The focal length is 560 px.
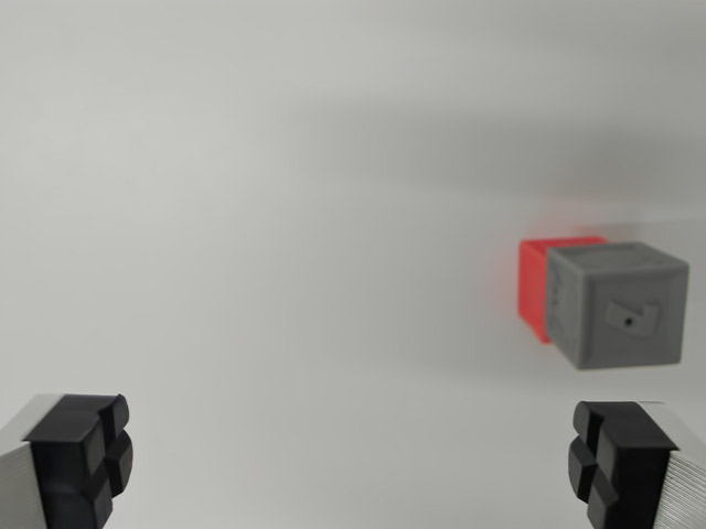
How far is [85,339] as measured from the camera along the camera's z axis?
0.398 m

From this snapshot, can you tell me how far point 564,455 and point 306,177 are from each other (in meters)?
0.283

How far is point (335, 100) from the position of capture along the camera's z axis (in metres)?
0.359

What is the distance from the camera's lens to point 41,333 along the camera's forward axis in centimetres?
39.7

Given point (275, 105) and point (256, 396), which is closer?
point (275, 105)

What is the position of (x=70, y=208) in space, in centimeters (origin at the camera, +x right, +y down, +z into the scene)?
(-19.4, -3.8, 37.5)

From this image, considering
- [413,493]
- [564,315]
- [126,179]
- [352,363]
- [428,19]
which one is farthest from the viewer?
[413,493]

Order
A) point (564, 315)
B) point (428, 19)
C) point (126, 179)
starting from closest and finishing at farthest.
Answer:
point (564, 315), point (428, 19), point (126, 179)

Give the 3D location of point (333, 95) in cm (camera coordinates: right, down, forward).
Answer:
(-1.8, -11.0, 35.9)

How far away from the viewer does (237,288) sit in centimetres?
39.0

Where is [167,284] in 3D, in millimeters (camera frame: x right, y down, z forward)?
(-135, 13, 389)

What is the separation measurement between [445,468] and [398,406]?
6.4cm

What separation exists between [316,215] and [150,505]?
261 mm

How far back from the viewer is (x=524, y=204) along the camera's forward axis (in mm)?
378

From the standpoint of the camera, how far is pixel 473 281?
39.1 centimetres

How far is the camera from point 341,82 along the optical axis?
35.7cm

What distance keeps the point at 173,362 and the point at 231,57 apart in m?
0.213

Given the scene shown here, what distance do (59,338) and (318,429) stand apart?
196mm

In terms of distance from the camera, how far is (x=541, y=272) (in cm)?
34.4

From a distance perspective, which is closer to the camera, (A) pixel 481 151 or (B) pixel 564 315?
(B) pixel 564 315

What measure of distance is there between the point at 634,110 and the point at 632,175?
0.042m

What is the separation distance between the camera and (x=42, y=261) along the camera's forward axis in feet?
1.259
